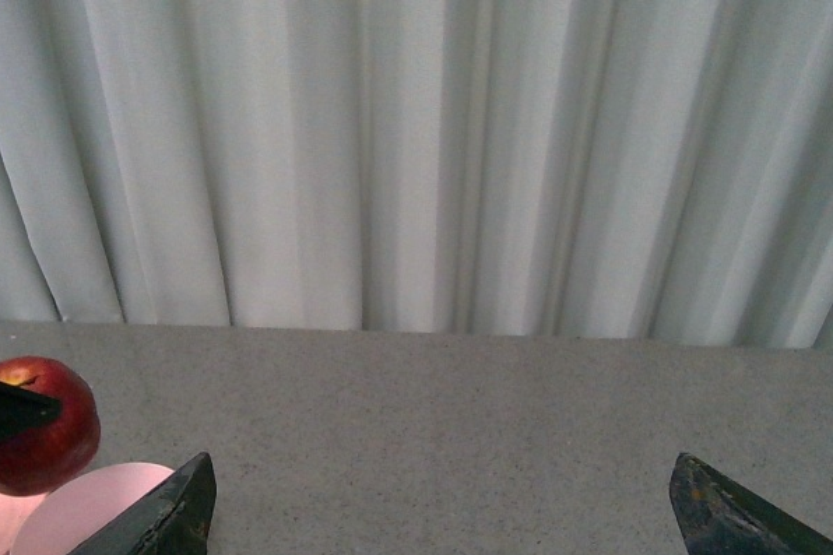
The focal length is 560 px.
relative position of the bowl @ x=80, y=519 wrt fingertips in gripper coords
Answer in m.
Answer:
The arm brings its fingertips to the bowl by translating the gripper 0.241 meters left, 0.256 meters down and 0.218 meters forward.
teleop check: sideways distance from claw to the apple, in m?
Answer:
The off-center distance of the apple from the gripper centerline is 0.183 meters left.
Report the distance the apple lies ahead of the fingertips along the gripper's heading. Answer in m.
Answer:
The approach-axis offset between the TCP and the apple is 0.141 meters.
